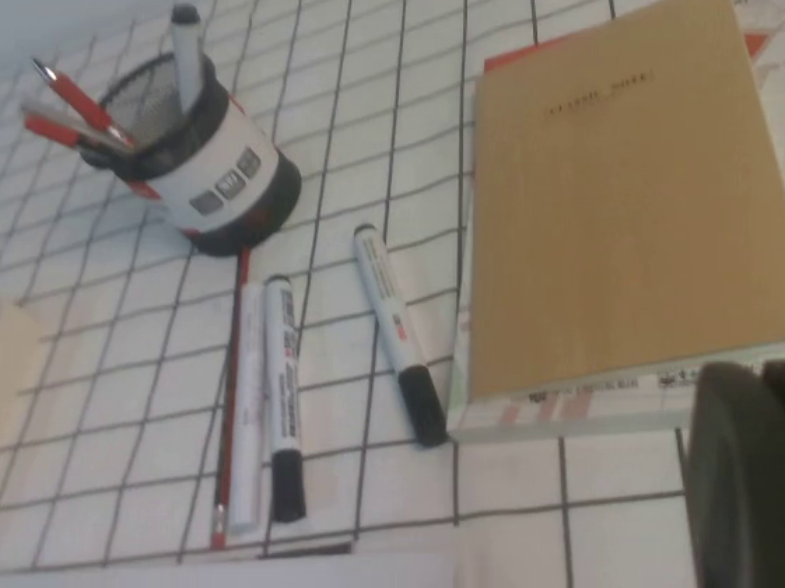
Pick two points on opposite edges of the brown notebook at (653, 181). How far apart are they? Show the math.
Physical span: about 14.0 cm
Opposite edges: (474, 220), (776, 156)
Span in pixels = sqrt((776 - 474)^2 + (220 - 156)^2) = 309 px
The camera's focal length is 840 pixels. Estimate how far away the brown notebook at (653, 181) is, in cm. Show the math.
Depth = focal length * physical span / span in pixels = 840 * 14.0 / 309 = 38.1 cm
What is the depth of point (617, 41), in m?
0.442
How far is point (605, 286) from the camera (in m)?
0.362
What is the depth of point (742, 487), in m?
0.091
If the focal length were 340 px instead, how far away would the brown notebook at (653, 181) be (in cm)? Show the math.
Depth = focal length * physical span / span in pixels = 340 * 14.0 / 309 = 15.4 cm
